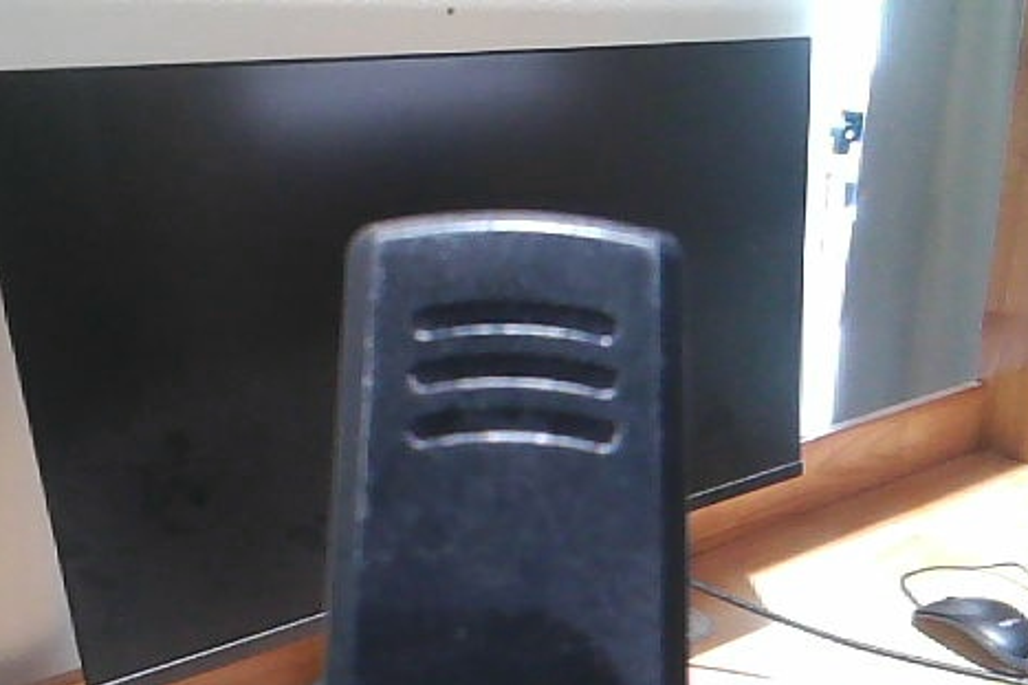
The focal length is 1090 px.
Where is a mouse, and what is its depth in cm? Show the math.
Pixel: (974, 626)
Opposite edges: (963, 655), (990, 599)
Span in pixels = √((990 − 963)² + (655 − 599)²) = 62 px
Real span ≈ 4.9 cm
Depth = focal length × real span ÷ span in pixels = 1090 × 4.9 ÷ 62 = 86.1 cm
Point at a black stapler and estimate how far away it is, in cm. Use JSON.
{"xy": [505, 551], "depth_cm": 9.9}
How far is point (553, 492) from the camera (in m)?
0.101
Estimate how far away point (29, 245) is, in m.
0.510
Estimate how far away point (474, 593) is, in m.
0.098
